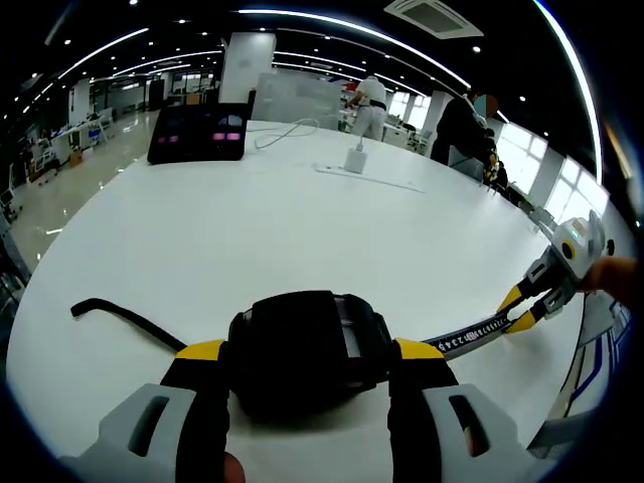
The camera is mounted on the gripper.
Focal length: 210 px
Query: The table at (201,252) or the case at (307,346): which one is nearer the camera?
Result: case
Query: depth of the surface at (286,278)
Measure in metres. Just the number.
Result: 0.201
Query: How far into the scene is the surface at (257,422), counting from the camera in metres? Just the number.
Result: 0.098
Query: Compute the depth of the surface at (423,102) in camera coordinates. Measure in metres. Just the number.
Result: 4.545
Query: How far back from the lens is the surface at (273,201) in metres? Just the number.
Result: 0.302
